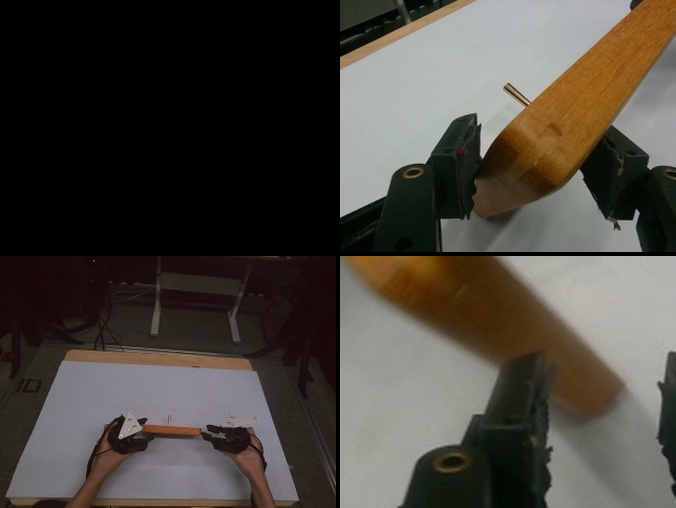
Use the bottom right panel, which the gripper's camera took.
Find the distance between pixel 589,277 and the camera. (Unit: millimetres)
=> 216mm.
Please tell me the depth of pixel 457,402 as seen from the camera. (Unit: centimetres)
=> 18.8cm.
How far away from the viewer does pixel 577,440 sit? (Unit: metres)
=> 0.172m.
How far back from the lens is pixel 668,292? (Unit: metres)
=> 0.205m.
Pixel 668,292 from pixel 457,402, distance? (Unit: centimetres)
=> 10.9cm.
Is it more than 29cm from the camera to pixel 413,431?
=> Nope.
